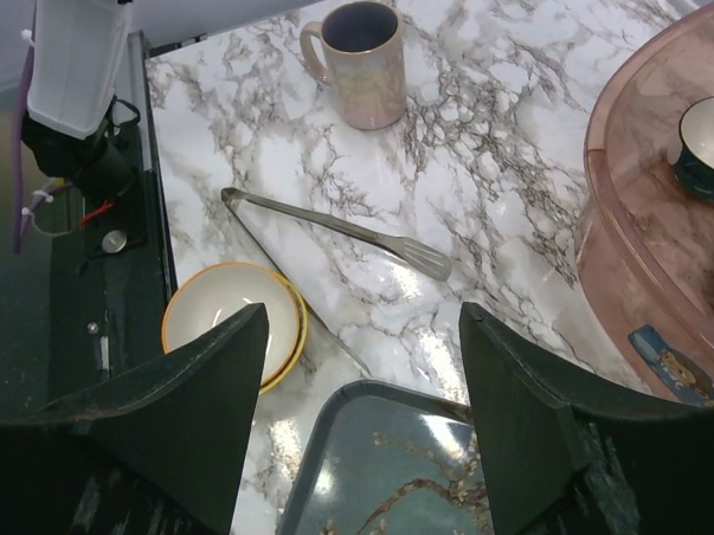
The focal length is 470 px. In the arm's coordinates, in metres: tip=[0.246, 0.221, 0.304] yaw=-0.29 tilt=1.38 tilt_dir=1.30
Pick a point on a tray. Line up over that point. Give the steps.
Tray: at (392, 458)
Going straight down, the gripper lands at: (404, 437)
Error right in the picture ≈ -0.011 m
Error up in the picture ≈ -0.017 m
Picture right, in the arm's axes = (cos(yaw), sin(yaw)) = (cos(-0.29), sin(-0.29)) = (0.958, -0.286)
Picture up, in the arm's axes = (-sin(yaw), cos(yaw)) = (0.286, 0.958)
Move = error right × picture right + error up × picture up = -0.011 × (0.958, -0.286) + (-0.017) × (0.286, 0.958) = (-0.015, -0.013) m
Goal = tip + move = (0.246, 0.221) + (-0.015, -0.013) = (0.231, 0.208) m
Length of the move = √((-0.015)² + (-0.013)²) = 0.01985 m
Lined up before moving (within 0.02 m)? 0.01985 < 0.02, so yes
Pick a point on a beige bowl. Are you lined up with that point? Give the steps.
Beige bowl: at (220, 289)
Going straight down, the gripper lands at: (404, 437)
Error right in the picture ≈ -0.153 m
Error up in the picture ≈ 0.115 m
Picture right, in the arm's axes = (cos(yaw), sin(yaw)) = (cos(-0.29), sin(-0.29)) = (0.958, -0.286)
Picture up, in the arm's axes = (-sin(yaw), cos(yaw)) = (0.286, 0.958)
Move = error right × picture right + error up × picture up = -0.153 × (0.958, -0.286) + 0.115 × (0.286, 0.958) = (-0.114, 0.154) m
Goal = tip + move = (0.246, 0.221) + (-0.114, 0.154) = (0.132, 0.375) m
Length of the move = √((-0.114)² + 0.154²) = 0.192 m
Lined up (within 0.02 m)? 0.192 ≥ 0.02, so no
